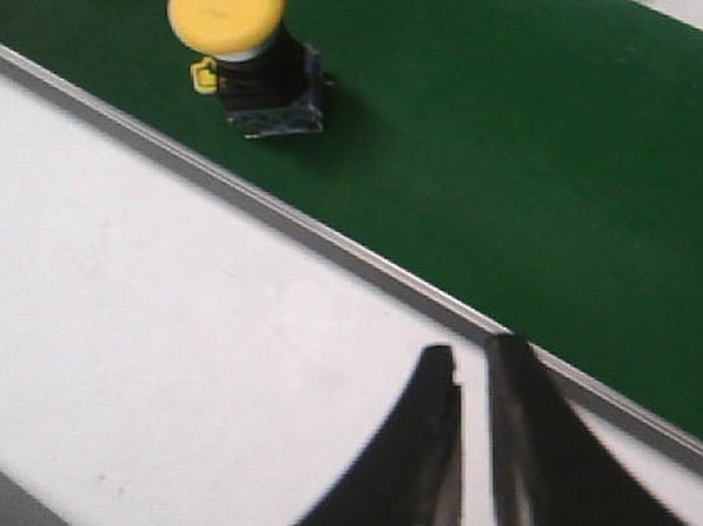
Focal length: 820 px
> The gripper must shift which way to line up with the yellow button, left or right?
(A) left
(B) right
(A)
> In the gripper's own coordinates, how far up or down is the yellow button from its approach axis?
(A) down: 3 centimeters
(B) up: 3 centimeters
(B)
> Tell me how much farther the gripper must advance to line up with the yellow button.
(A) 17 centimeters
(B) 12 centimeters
(A)
